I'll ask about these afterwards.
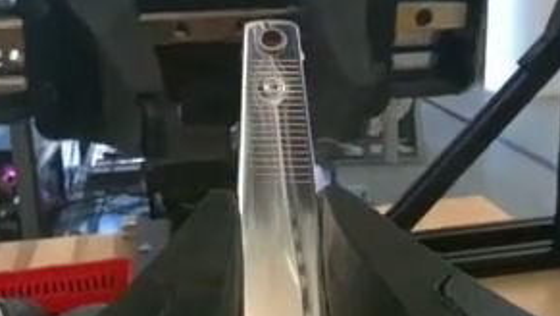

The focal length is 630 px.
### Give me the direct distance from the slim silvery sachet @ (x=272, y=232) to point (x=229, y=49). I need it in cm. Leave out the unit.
11.1

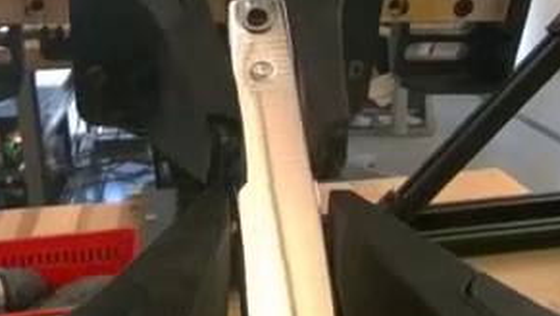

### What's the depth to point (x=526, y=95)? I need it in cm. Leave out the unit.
53.2

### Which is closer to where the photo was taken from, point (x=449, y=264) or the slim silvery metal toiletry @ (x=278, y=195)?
point (x=449, y=264)

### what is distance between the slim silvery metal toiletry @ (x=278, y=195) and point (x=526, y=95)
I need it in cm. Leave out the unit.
48.1

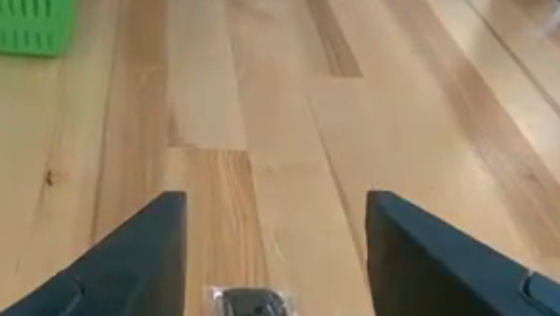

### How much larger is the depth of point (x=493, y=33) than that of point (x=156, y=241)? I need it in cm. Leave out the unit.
42.6

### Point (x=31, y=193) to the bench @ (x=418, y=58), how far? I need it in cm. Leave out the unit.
28.8

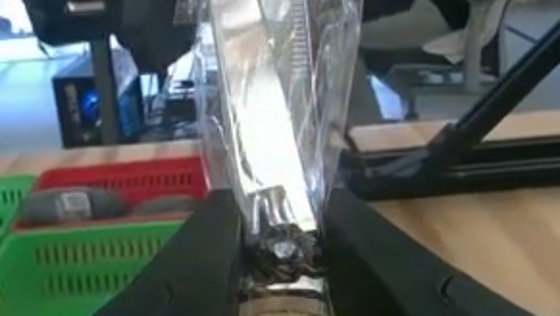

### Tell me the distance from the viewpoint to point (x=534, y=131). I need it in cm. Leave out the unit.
69.6

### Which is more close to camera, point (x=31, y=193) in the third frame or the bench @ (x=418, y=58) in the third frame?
point (x=31, y=193) in the third frame

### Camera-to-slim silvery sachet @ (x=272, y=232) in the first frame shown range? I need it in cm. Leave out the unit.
10.1

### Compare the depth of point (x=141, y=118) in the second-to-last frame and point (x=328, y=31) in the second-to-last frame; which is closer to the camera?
point (x=141, y=118) in the second-to-last frame

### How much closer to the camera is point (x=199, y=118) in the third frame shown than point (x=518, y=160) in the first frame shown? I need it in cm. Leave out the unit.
302.4

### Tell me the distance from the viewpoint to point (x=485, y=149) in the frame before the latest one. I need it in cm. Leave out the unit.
38.3

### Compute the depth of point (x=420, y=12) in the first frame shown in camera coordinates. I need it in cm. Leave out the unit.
21.0

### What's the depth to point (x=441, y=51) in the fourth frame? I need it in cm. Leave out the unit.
217.5

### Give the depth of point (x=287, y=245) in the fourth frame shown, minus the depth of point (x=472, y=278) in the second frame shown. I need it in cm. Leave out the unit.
2.3

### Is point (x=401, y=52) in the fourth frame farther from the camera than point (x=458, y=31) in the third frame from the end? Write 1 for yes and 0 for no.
1

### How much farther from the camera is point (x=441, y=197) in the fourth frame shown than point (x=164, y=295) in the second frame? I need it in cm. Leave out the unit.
52.3

